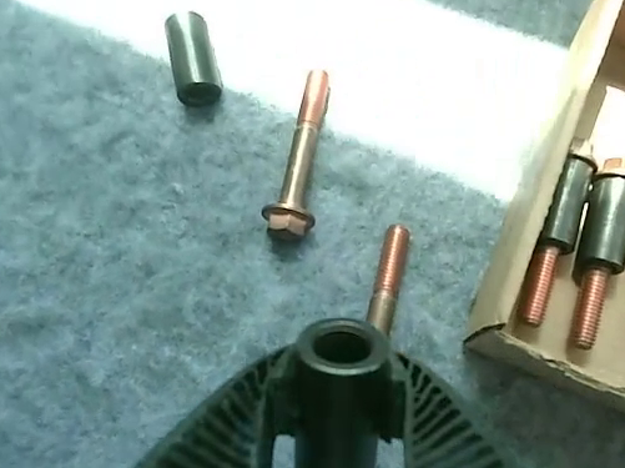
### the held sleeve at pixel (333, 438) or the loose sleeve at pixel (191, 58) nearer to camera
Tell me briefly.
The held sleeve, by the look of it.

### If I'm looking through this camera, how far away is the cardboard box at pixel (555, 171)? Round it. Tell me briefly.
Roughly 18 centimetres.

